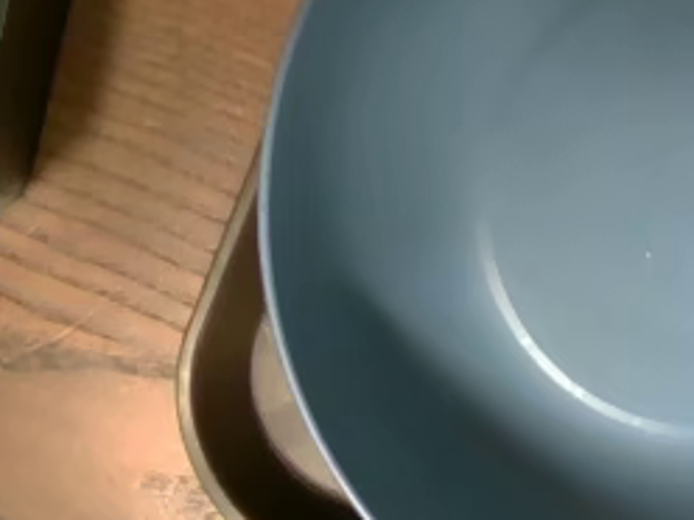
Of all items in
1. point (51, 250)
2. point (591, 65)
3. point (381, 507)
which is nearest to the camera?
point (381, 507)

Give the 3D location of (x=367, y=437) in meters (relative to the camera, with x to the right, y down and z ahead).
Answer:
(0.005, 0.037, 0.188)

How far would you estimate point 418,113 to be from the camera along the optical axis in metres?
0.204

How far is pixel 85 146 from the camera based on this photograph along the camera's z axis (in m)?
0.227

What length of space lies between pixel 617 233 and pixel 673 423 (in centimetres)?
5.0

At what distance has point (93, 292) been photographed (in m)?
0.233

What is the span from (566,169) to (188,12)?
0.314ft

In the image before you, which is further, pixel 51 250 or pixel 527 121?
pixel 51 250

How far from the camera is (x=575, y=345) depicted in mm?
218

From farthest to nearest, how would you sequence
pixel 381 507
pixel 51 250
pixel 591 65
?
pixel 51 250 → pixel 591 65 → pixel 381 507

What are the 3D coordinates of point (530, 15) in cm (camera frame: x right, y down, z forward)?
(4.3, -5.7, 20.7)

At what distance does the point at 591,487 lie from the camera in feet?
0.698

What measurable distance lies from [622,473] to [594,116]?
0.087 metres

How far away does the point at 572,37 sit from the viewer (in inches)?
8.15

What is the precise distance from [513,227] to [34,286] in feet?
0.388

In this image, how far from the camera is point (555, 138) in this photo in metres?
0.211

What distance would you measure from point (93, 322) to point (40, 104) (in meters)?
0.054

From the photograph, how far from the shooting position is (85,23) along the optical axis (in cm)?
22.2

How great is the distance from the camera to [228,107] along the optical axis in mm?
222

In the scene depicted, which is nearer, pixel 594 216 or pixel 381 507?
pixel 381 507

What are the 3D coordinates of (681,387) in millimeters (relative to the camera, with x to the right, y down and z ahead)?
(83, 32, 217)

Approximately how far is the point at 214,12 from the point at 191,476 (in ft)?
0.379

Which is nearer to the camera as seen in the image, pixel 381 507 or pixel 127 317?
pixel 381 507
